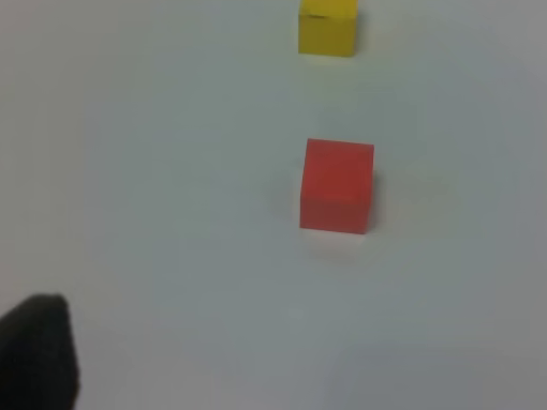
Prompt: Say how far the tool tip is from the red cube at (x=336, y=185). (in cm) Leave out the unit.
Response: 25.2

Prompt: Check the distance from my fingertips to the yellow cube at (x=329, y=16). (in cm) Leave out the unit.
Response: 35.5

